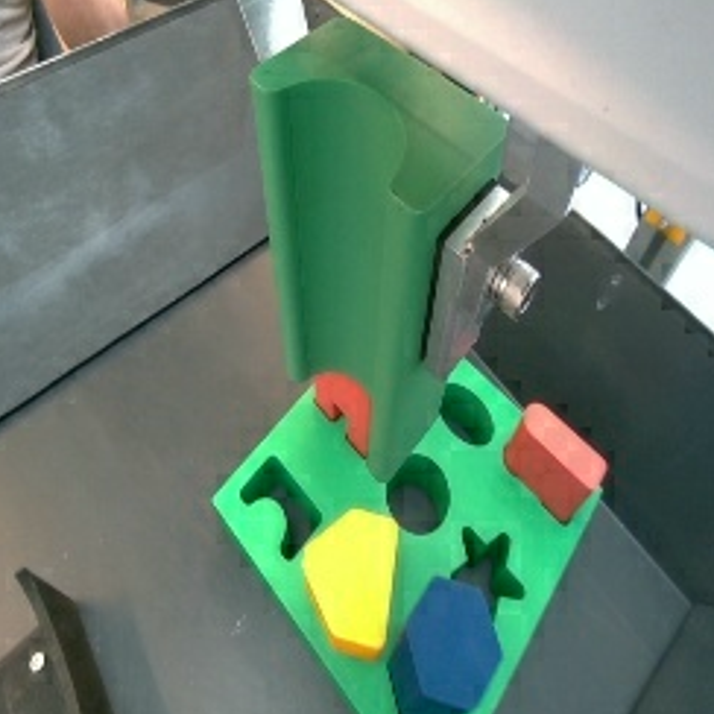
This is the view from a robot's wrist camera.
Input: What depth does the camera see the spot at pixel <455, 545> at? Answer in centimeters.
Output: 35.6 cm.
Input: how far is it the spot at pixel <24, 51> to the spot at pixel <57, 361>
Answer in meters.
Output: 0.516 m.
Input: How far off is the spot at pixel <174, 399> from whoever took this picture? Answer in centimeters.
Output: 45.8 cm.
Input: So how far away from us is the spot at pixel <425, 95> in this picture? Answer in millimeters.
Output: 120 mm.
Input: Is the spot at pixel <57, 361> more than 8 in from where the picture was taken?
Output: Yes.
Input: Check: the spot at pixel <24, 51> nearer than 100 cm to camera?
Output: Yes.
